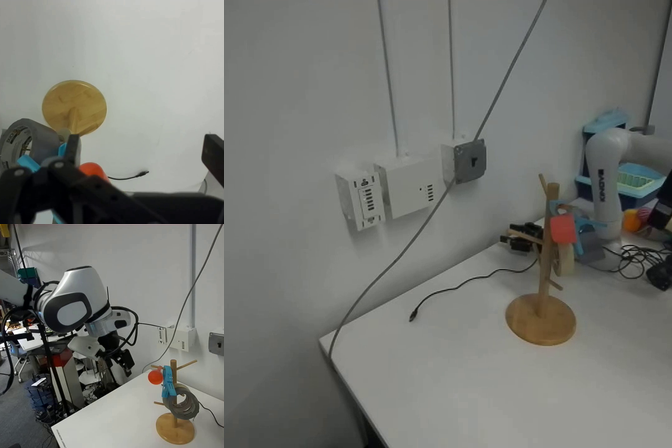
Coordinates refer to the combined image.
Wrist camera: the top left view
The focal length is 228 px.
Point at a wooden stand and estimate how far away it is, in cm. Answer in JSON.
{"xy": [74, 104], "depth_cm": 57.0}
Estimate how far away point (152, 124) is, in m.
0.621
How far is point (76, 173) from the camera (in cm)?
10.7
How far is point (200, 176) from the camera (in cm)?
73.5
